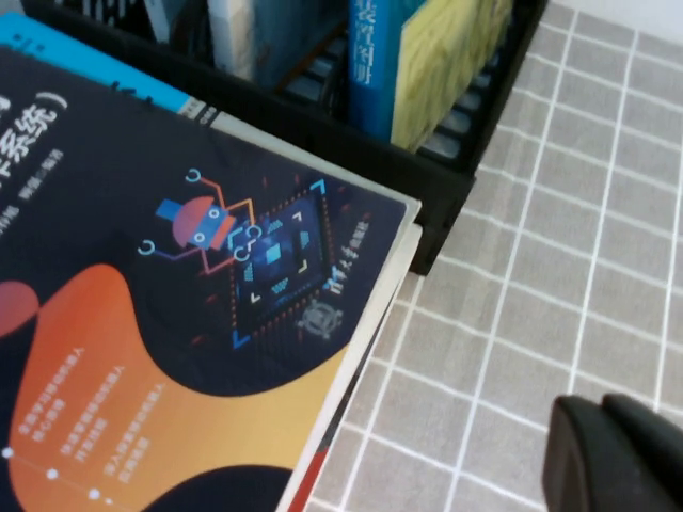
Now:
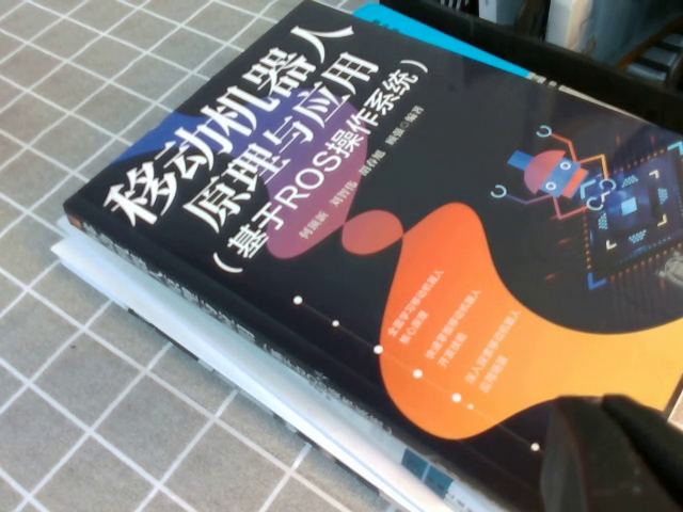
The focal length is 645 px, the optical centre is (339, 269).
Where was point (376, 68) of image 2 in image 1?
[7, 104]
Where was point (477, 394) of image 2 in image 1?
[116, 486]
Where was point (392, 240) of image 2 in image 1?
[25, 317]
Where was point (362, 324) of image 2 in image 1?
out of view
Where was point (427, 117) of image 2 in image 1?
[67, 163]
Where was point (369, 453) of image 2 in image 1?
out of view
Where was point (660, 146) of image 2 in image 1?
[303, 186]
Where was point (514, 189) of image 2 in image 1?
[163, 243]
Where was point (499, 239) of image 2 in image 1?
[146, 303]
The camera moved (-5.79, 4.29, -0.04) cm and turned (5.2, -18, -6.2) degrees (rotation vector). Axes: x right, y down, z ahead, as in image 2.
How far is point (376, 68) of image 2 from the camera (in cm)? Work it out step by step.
Same point in image 1: (7, 104)
Lens distortion: small
Without the rotation = (7, 104) rotated by (-5.2, 18, 6.2) degrees = (252, 157)
Disparity in x = 252 − 376 = -124 px
Pixels from centre = 252 − 339 = -87 px
Depth = (focal length × move right − pixels from centre × move ahead) ÷ disparity = (645 × (-5.79) − (-87) × (-0.04)) ÷ (-124) = (-3734.55 − 3.48) ÷ (-124) = -3738.03 ÷ (-124) = 30.1 cm
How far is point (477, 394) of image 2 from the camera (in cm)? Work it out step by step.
Same point in image 1: (116, 486)
Lens distortion: small
Without the rotation = (116, 486) rotated by (-5.2, 18, 6.2) degrees = (299, 524)
Disparity in x = 299 − 477 = -178 px
Pixels from centre = 299 − 339 = -40 px
Depth = (focal length × move right − pixels from centre × move ahead) ÷ disparity = (645 × (-5.79) − (-40) × (-0.04)) ÷ (-178) = (-3734.55 − 1.6) ÷ (-178) = -3736.15 ÷ (-178) = 21.0 cm
